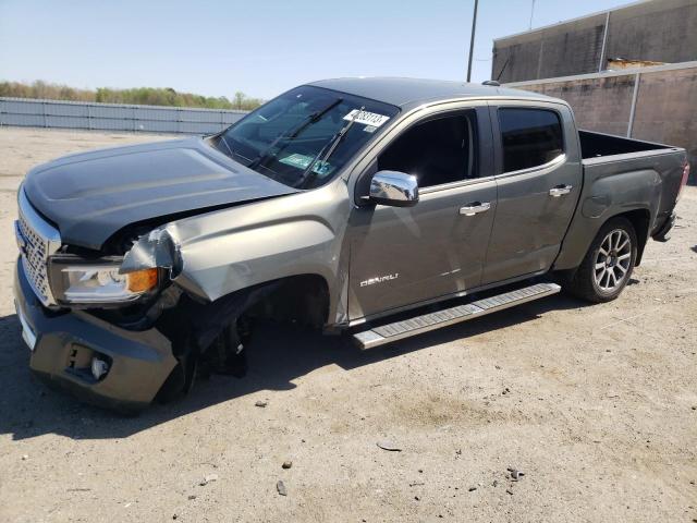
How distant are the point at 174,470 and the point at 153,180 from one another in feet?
5.25

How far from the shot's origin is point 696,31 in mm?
28297

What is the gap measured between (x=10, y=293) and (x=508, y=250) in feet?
13.5

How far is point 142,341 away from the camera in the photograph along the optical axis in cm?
300

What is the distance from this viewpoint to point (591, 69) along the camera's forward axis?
1401 inches

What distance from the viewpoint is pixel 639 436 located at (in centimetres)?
346

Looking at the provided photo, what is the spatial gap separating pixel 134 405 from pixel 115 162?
159 cm

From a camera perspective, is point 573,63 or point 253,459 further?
point 573,63

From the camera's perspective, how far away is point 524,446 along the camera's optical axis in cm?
330

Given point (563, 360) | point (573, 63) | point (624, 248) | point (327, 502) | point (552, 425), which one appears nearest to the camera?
point (327, 502)

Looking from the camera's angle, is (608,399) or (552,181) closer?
(608,399)

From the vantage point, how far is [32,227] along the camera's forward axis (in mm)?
3104

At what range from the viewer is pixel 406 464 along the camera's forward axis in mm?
3068

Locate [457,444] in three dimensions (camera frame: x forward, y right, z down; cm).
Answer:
(329, 62, 103)

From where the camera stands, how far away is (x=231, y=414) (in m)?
3.40

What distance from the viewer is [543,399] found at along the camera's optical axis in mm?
3834

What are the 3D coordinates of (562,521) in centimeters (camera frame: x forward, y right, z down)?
(271, 100, 121)

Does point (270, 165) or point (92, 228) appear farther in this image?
point (270, 165)

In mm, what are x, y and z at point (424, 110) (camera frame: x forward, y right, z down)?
(3957, 516, -1028)

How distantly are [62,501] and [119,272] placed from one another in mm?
1071

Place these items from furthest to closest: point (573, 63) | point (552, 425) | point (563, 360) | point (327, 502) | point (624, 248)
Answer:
point (573, 63) > point (624, 248) > point (563, 360) > point (552, 425) > point (327, 502)

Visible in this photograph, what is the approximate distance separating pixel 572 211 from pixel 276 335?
2.64m

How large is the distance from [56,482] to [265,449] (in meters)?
1.01
